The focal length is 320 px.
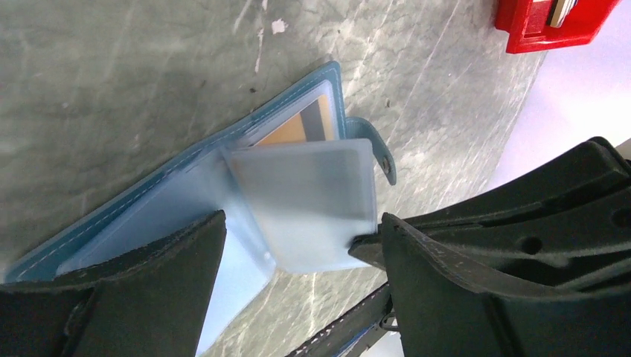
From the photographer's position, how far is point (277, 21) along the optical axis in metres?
0.137

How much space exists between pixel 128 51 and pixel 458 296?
0.117 metres

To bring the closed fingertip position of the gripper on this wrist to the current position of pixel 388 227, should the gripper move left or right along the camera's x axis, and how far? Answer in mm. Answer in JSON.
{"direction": "right", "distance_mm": 37}

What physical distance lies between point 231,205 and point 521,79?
505 mm

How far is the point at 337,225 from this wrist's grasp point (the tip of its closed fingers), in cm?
2.9

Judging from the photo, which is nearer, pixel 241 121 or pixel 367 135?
pixel 241 121

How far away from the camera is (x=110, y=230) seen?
118 mm

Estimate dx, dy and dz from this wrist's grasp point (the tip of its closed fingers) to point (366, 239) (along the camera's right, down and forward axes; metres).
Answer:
(0.034, 0.014, 0.022)

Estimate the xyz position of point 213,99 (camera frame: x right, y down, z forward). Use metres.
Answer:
(-0.041, -0.033, 0.130)

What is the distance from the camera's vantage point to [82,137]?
10.2 cm

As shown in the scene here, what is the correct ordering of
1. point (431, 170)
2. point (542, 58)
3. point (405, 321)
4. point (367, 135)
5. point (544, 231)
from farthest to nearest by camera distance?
point (542, 58) → point (431, 170) → point (367, 135) → point (544, 231) → point (405, 321)

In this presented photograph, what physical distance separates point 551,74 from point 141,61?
70.3 cm

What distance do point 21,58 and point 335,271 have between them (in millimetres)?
247

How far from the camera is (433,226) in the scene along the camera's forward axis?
0.525 feet

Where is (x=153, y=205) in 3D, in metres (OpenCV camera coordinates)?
(-0.064, 0.010, 0.127)

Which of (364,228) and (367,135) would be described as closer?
(364,228)

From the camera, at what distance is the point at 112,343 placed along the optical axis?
0.067 m

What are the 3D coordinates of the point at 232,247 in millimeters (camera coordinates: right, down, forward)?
(-43, 35, 167)

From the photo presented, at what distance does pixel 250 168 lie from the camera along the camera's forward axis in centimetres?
14.6

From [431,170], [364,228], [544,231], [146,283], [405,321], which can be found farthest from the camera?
[431,170]

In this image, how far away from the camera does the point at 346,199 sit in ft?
0.517

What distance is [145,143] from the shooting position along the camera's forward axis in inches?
4.62

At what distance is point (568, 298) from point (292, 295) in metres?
0.220

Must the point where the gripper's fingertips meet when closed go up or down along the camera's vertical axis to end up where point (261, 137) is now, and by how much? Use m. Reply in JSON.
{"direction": "up", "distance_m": 0.038}

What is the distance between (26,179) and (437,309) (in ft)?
0.407

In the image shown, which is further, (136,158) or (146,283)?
(136,158)

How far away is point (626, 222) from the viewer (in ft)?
0.397
